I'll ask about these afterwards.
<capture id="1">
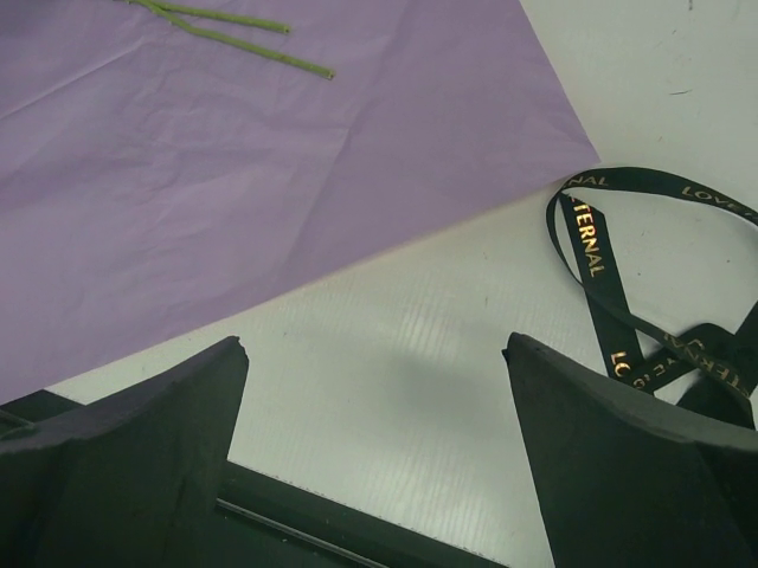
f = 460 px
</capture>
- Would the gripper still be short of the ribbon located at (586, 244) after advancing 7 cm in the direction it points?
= Yes
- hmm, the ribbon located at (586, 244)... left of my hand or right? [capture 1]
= right
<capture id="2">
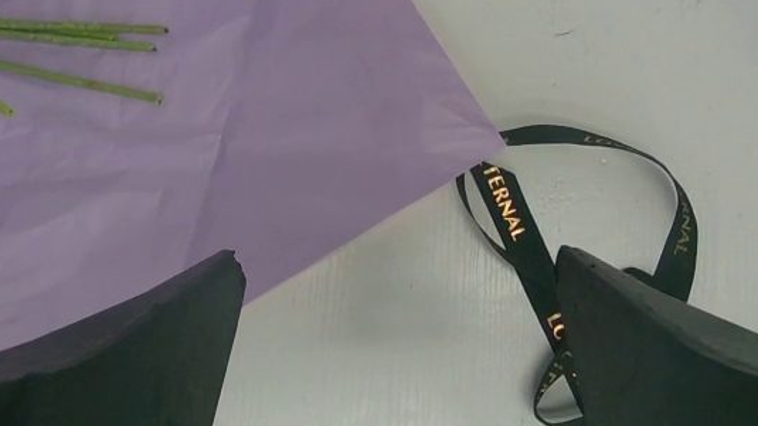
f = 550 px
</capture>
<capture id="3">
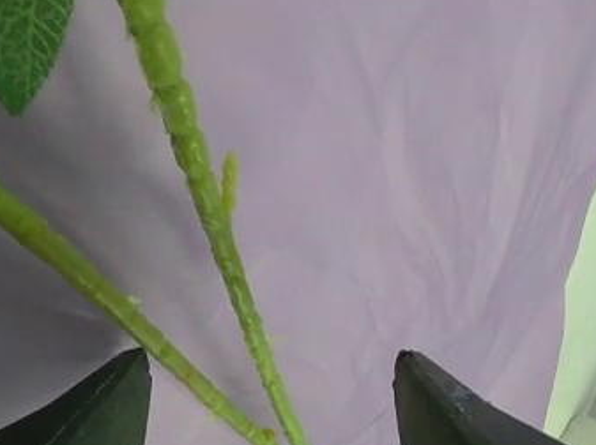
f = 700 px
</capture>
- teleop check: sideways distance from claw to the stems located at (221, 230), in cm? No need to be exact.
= left 1
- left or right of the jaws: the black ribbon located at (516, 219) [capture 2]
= right
